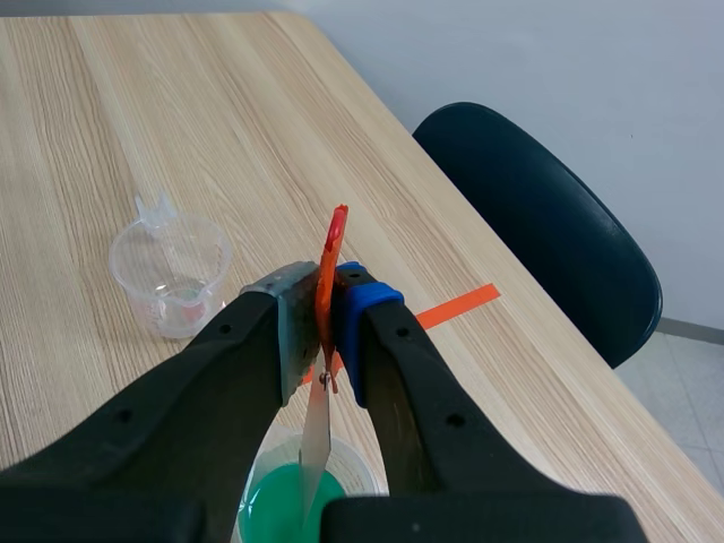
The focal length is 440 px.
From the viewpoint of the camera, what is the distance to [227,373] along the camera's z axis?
0.264 ft

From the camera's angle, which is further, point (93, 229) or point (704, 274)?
point (704, 274)

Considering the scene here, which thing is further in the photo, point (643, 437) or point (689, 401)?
point (689, 401)

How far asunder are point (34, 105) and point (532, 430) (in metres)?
0.684

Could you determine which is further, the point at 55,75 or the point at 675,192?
the point at 675,192

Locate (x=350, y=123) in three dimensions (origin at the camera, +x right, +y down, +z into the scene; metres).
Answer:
(-0.028, -0.218, 0.662)

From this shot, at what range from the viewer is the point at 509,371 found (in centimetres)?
47.2

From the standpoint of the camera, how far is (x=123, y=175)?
0.504 m

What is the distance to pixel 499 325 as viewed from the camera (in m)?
0.506

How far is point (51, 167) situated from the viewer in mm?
488

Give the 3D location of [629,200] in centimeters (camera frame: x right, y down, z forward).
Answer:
(65.8, -17.4, 110.6)

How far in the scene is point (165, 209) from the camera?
0.389 meters

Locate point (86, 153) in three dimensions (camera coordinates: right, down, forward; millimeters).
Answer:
(-330, -136, 511)

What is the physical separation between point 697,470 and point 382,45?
81.8 cm

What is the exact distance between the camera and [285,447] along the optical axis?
14.51 inches

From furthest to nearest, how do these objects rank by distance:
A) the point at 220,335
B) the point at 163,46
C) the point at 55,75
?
the point at 163,46 → the point at 55,75 → the point at 220,335

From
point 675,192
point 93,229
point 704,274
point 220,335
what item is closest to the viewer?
point 220,335

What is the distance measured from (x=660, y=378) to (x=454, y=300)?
4.277 ft

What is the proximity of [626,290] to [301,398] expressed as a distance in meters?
0.395

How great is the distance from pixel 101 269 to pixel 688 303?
64.69 inches

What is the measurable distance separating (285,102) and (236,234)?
264mm

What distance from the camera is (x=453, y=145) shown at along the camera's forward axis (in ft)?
2.148

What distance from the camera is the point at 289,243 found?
0.504m
